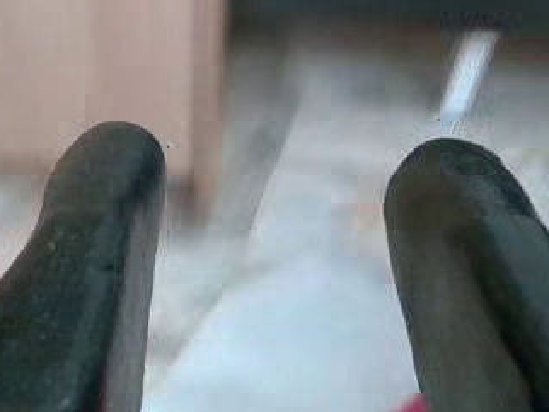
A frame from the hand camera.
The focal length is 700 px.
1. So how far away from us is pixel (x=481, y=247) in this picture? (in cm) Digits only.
7.7
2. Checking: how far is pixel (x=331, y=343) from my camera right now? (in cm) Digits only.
82.0
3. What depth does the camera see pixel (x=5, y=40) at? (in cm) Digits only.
68.3
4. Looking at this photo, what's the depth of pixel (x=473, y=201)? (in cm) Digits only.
8.5
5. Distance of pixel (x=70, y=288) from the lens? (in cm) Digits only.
6.4
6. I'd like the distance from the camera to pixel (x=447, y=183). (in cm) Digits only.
9.1
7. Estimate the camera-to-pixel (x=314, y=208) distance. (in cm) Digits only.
95.1
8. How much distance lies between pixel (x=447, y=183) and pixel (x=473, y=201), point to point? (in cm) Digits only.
0.7
